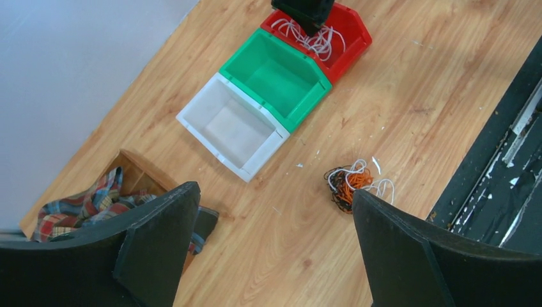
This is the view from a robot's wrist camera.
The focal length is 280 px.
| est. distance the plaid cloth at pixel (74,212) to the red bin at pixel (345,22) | 0.609 metres |
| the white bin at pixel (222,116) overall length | 0.186 metres |
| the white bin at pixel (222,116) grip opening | 0.119 metres |
